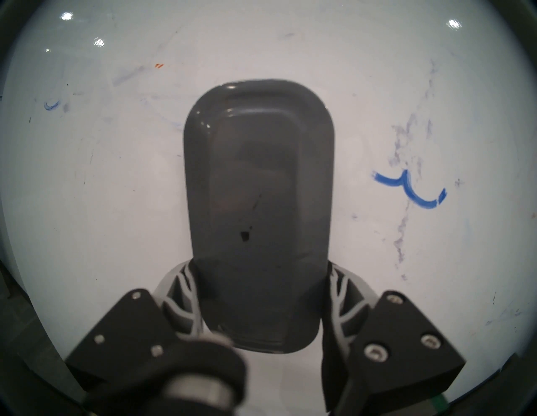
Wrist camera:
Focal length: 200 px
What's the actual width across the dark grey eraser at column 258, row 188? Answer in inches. I'd estimate 2.4 in.
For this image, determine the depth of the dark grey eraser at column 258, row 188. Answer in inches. Maybe 3.0 in.
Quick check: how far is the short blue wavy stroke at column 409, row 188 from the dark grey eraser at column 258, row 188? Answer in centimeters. 7.1 cm or so.
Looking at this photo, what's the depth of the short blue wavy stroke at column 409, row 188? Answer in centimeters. Estimated at 8.9 cm.
